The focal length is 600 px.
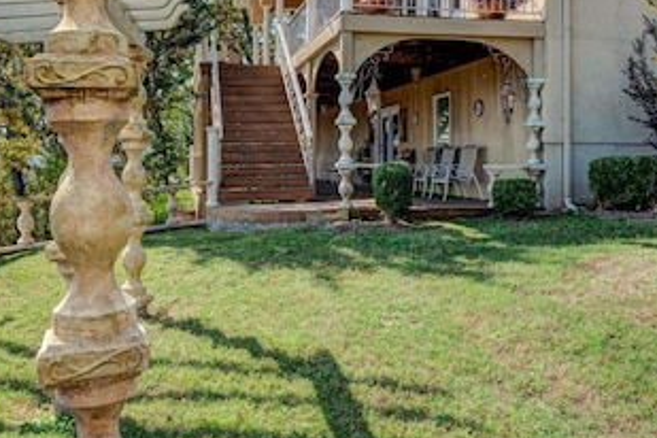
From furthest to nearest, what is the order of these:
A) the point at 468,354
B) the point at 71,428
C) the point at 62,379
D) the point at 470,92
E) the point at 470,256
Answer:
the point at 470,92, the point at 470,256, the point at 468,354, the point at 71,428, the point at 62,379

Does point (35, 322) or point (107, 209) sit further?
point (35, 322)

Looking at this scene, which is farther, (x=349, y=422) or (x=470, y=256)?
(x=470, y=256)

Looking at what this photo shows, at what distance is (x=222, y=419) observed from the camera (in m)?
3.49

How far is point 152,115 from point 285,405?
1599 centimetres

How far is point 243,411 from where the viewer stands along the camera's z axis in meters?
3.59

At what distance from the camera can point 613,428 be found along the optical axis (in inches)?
141

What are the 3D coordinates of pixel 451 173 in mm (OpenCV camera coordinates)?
(2517, -1025, 12666)

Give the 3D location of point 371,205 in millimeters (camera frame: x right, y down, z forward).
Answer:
(686, -293, 10291)

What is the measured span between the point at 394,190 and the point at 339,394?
18.9 ft

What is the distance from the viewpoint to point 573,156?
10815 mm

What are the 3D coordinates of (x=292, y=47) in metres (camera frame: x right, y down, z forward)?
(-0.92, -4.29, 14.38)

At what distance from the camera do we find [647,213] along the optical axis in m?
9.98

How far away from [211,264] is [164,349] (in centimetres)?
264

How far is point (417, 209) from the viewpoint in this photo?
10.4m

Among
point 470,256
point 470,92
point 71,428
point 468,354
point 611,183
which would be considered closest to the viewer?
point 71,428

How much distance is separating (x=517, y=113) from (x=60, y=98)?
10815 millimetres

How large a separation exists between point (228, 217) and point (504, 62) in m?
6.01

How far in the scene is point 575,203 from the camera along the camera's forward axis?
10.9 m

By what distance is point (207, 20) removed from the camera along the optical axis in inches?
712

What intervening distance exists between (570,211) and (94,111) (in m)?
10.00

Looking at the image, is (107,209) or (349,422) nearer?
(107,209)

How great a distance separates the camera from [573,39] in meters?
10.6
